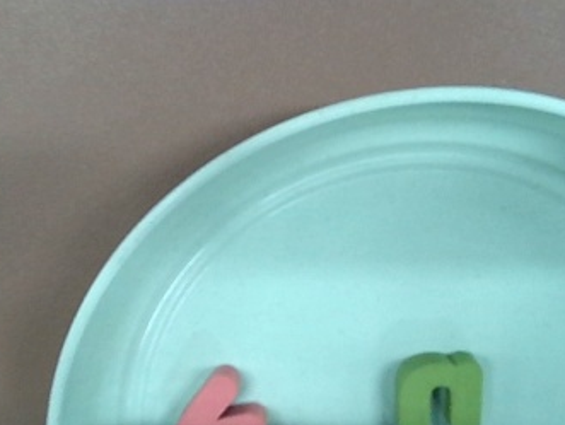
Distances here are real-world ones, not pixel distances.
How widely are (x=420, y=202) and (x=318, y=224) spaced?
0.088ft

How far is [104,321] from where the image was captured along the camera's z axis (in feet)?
0.529

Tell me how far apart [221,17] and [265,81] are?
19 mm

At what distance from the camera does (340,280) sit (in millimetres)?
178

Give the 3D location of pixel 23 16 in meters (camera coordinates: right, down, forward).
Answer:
(-0.065, -0.049, 0.168)

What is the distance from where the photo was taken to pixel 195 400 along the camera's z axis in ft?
0.587

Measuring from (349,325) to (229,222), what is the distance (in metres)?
0.045

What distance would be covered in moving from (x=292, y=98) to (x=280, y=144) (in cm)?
2.8

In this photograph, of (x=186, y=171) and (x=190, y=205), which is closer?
(x=190, y=205)

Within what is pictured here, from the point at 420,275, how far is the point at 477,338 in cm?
2.5

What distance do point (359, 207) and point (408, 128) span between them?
0.080 feet

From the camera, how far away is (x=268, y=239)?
0.172 metres

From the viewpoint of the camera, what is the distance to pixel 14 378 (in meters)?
0.188

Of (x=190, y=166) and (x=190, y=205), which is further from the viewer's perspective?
(x=190, y=166)

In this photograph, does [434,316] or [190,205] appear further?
[434,316]

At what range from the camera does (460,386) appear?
0.179m

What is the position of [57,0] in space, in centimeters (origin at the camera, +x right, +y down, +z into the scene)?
(-5.6, -5.2, 16.8)

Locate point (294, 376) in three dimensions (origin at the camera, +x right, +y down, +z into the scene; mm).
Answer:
(3, 46, 183)

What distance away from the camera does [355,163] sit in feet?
0.537

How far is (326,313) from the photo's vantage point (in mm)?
180

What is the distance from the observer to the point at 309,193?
0.168 meters
